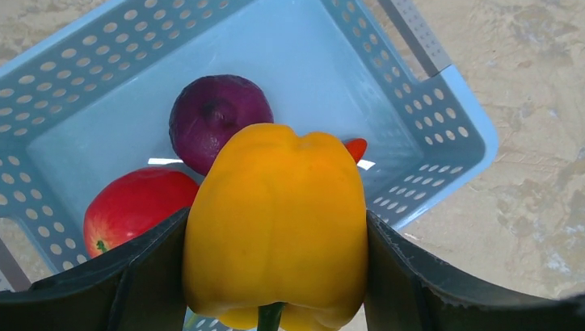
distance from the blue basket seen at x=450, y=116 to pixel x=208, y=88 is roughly 162mm
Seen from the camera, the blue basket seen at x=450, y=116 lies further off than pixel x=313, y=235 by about 122mm.
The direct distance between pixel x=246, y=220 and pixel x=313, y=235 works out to 21mm.
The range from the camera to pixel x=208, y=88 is 234mm.
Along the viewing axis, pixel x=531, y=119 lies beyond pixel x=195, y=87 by 64mm.
